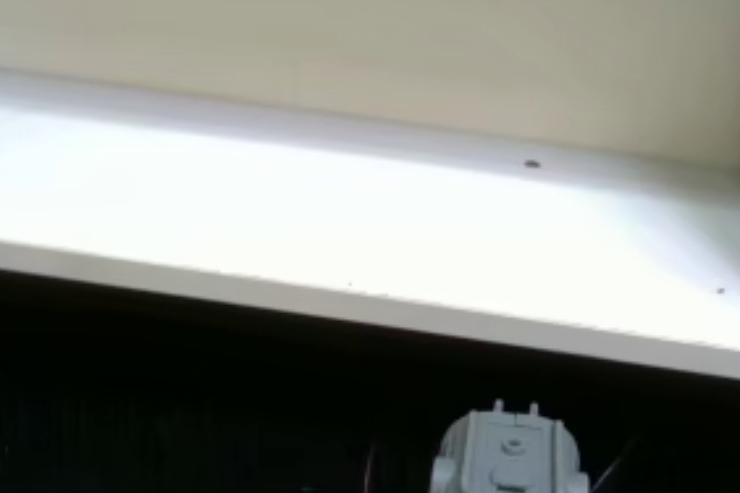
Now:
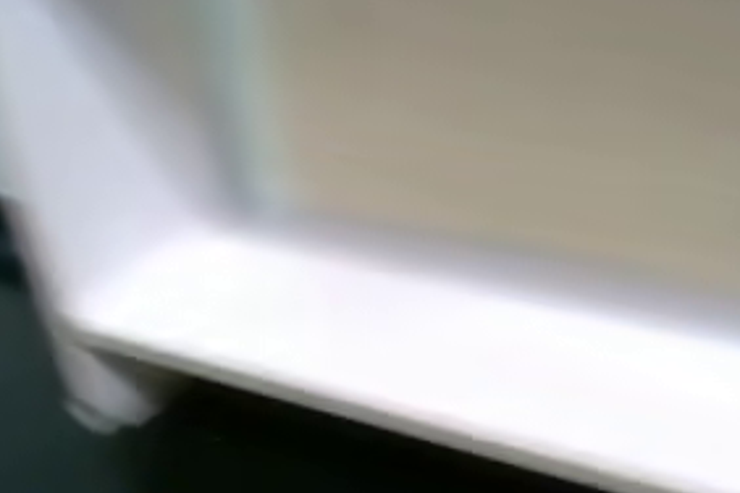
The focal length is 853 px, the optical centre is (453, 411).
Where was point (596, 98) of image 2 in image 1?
out of view
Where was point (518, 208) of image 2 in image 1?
[176, 25]
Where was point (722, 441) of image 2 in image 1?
[450, 254]
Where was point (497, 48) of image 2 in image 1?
out of view
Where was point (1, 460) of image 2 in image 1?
out of view
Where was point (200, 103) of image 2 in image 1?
out of view
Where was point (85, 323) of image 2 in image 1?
out of view
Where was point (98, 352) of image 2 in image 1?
out of view
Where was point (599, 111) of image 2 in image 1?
out of view
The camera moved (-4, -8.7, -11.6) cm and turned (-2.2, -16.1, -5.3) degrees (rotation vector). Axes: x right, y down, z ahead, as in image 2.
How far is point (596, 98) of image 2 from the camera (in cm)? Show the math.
Same point in image 1: out of view, so can't triangulate
Estimated depth ≈ 49.3 cm
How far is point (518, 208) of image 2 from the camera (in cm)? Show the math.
Same point in image 1: (176, 25)
Lens distortion: small
Without the rotation = (176, 25) rotated by (2.2, 16.1, 5.3) degrees = (459, -10)
Disparity in y = -10 − 208 = -218 px
Pixels from centre = -10 − 411 = -421 px
Depth = (focal length × move down − pixels from centre × move ahead) ÷ disparity = (853 × (-8.7) − (-421) × (-11.6)) ÷ (-218) = (-7421.1 − 4883.6) ÷ (-218) = -12304.7 ÷ (-218) = 56.4 cm
